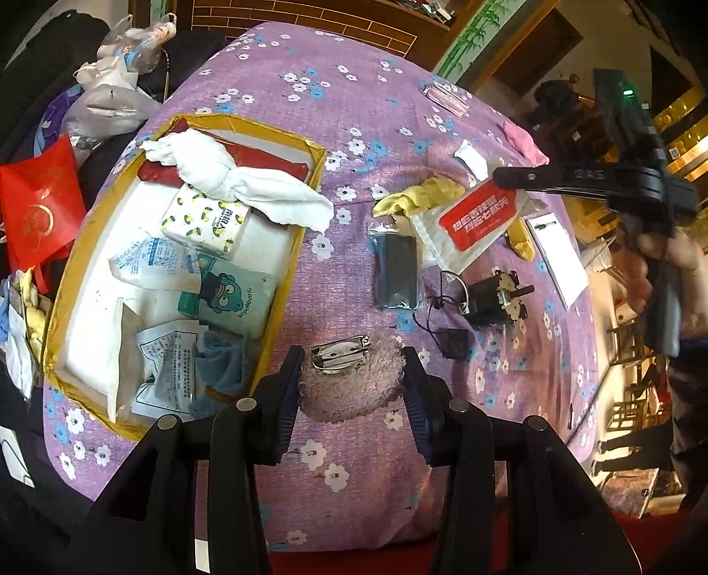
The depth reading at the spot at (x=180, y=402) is 0.168 m.
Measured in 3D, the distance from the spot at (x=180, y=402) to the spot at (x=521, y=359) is 0.396 m.
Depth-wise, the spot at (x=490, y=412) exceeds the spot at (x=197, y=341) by 0.088 m.
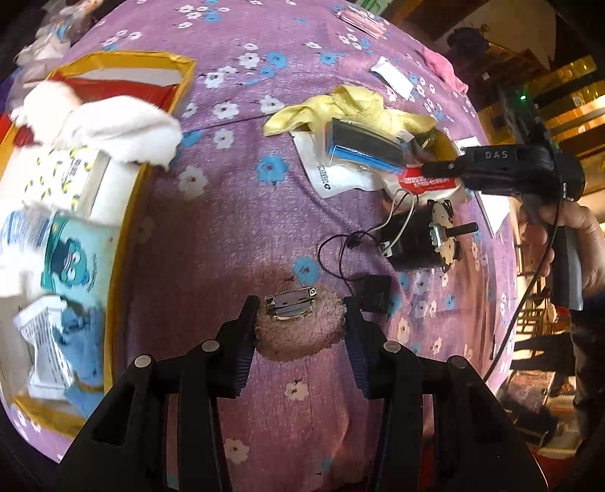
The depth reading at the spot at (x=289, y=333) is 0.100 m.
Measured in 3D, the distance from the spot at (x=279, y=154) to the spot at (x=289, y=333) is 0.145 m.
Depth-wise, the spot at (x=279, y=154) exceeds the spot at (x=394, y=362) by 0.116 m.
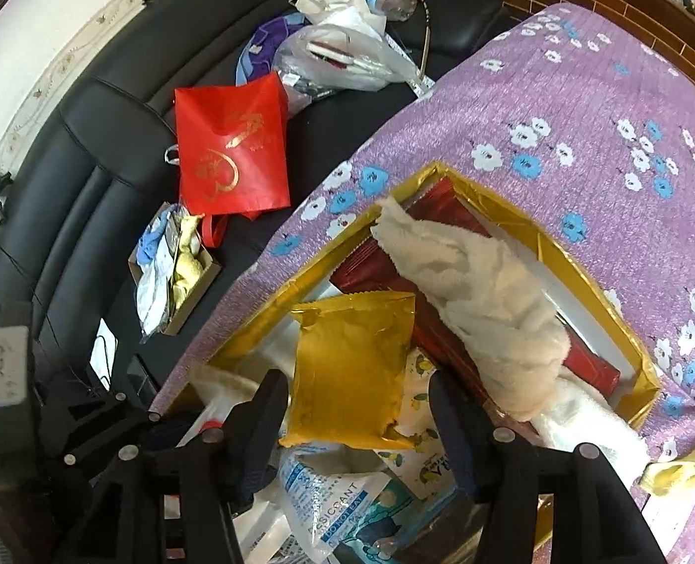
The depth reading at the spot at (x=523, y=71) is 0.193 m.
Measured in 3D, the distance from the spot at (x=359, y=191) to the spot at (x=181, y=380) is 0.192 m.
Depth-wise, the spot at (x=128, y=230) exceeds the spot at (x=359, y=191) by 0.491 m.
